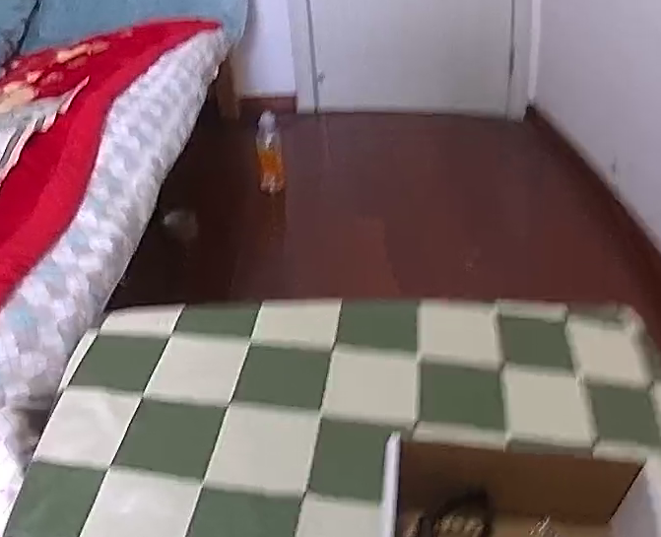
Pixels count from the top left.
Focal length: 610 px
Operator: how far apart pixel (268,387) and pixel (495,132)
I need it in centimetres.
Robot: 203.4 cm
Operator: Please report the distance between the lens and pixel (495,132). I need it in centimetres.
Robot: 228.5 cm
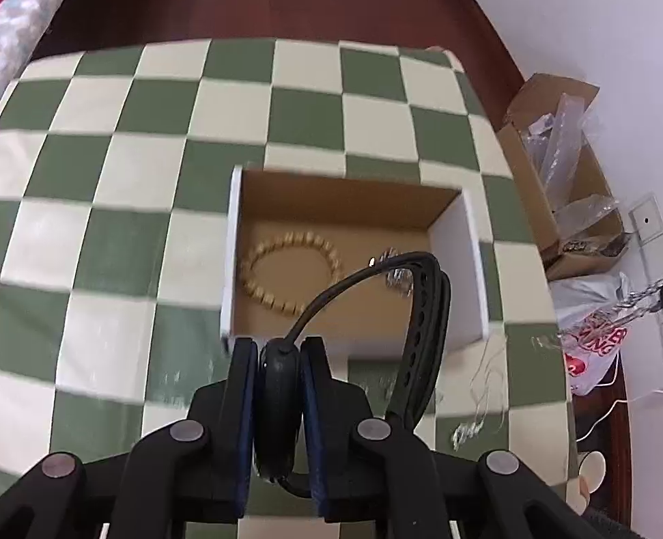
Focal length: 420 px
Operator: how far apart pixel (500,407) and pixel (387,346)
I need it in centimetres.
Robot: 14.4 cm
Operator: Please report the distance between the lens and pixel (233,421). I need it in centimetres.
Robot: 8.1 cm
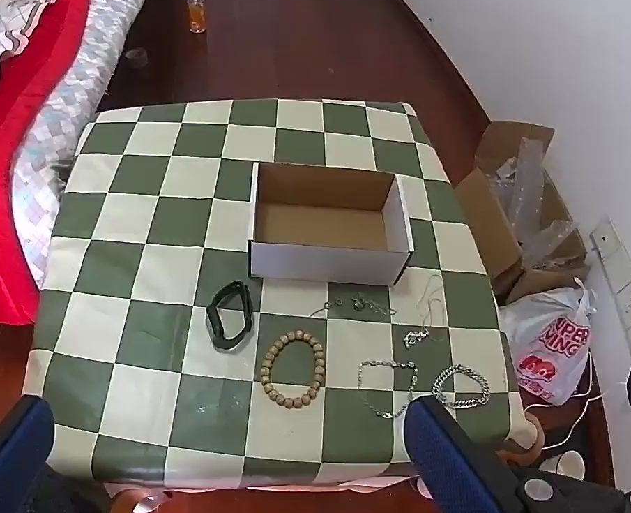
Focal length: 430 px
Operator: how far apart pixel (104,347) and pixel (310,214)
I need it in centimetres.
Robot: 30.4 cm
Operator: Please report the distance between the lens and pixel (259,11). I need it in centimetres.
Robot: 183.9 cm
